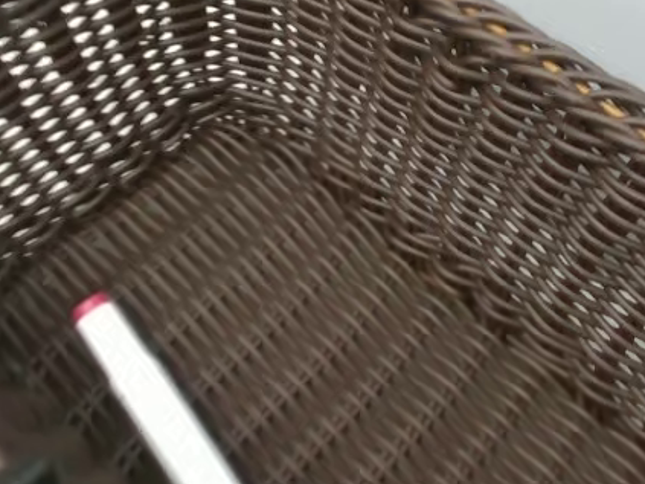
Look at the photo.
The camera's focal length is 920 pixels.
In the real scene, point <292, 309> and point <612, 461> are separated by 0.132 m, point to point.
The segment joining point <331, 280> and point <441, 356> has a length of 0.053 m.
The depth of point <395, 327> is 0.357 m.
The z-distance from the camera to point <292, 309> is 0.357 m.
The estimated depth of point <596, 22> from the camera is 0.394 m.
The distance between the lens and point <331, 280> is 0.364 m.
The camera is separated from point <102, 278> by 0.358 m.
